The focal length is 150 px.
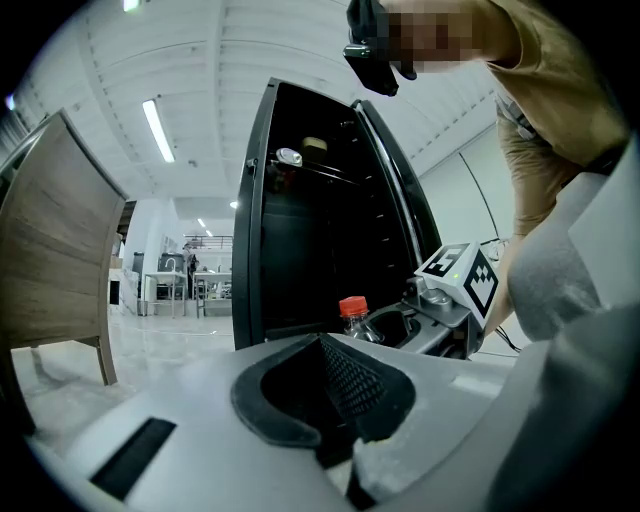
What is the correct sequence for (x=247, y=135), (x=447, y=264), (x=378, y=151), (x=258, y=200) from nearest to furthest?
1. (x=447, y=264)
2. (x=258, y=200)
3. (x=378, y=151)
4. (x=247, y=135)

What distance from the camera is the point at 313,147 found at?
1.730 feet

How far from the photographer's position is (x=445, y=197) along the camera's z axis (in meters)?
2.598

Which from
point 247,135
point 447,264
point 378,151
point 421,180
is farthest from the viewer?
point 421,180

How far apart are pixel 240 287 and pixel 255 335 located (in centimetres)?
6.0

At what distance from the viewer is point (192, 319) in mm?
1978

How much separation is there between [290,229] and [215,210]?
4173 millimetres

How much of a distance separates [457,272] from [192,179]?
14.144 feet

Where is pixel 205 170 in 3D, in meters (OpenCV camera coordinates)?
(-2.489, -1.854, 2.497)

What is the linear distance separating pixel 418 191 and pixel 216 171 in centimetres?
380.1

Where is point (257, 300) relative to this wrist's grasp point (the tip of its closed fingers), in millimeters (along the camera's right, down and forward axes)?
(-85, -2, 59)

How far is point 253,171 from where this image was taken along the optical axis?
0.213 meters

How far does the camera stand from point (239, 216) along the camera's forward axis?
0.628 feet

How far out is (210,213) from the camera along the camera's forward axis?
3.424 m

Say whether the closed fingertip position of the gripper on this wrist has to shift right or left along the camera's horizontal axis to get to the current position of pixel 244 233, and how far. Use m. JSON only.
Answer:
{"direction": "left", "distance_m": 0.111}

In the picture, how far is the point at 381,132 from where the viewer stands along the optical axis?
0.403 m

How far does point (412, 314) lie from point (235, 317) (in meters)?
0.216

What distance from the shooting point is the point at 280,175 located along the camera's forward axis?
0.324m

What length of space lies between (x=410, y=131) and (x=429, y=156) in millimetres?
798

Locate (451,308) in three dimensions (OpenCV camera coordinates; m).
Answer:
(0.129, 0.051, 0.121)

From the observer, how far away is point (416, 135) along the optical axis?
2.292 meters

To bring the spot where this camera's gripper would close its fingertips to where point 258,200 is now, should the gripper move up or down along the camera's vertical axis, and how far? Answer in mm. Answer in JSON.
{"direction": "up", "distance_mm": 136}

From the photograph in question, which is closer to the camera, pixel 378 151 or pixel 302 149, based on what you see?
pixel 378 151

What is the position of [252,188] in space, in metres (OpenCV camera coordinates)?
(-0.105, -0.104, 0.205)

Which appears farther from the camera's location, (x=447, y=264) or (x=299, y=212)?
(x=299, y=212)

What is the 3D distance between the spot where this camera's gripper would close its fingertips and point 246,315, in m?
0.113

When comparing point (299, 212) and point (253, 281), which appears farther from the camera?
point (299, 212)
